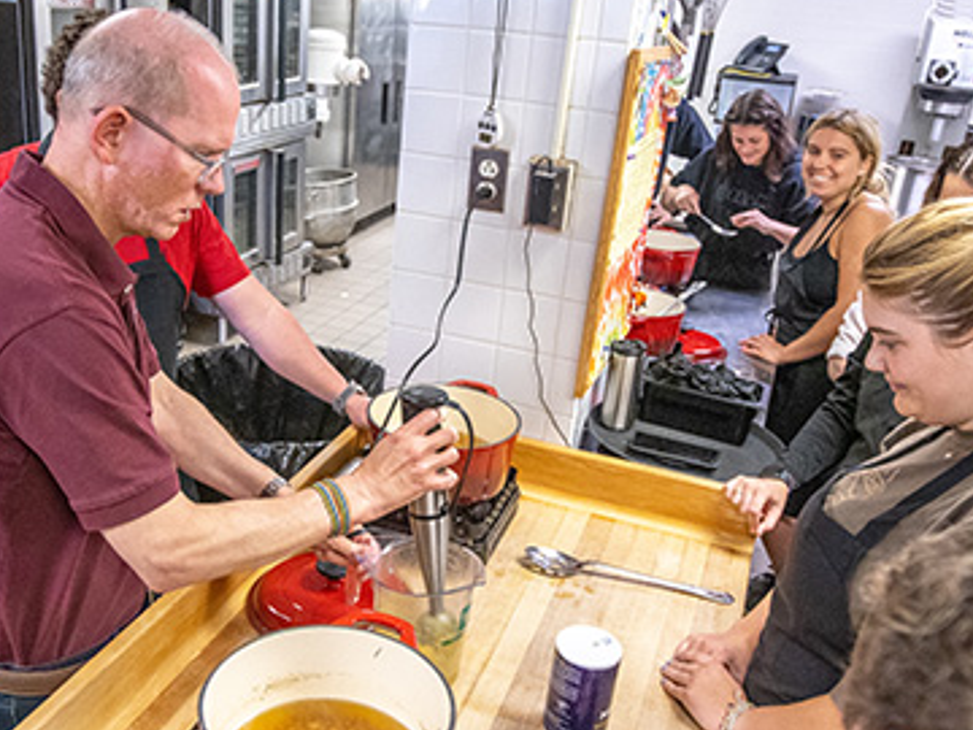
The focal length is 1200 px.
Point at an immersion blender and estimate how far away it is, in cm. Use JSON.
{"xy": [428, 504], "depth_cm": 147.6}
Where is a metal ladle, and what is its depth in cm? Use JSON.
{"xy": [612, 571], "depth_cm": 172.6}
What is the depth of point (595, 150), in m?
2.19
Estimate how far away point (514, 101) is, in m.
2.22
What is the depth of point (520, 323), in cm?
236.2
